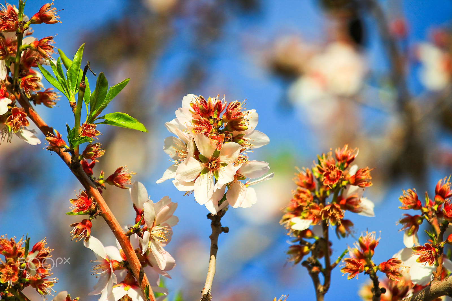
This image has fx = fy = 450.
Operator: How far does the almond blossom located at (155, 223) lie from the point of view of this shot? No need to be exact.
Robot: Approximately 26 cm.
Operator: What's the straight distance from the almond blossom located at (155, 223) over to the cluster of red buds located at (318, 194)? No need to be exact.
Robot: Approximately 11 cm.
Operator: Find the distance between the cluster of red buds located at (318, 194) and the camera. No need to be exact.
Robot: Approximately 31 cm.
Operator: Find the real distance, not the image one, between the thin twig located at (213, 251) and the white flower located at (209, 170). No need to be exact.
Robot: Approximately 5 cm.
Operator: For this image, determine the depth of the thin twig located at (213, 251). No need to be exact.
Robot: Approximately 26 cm.
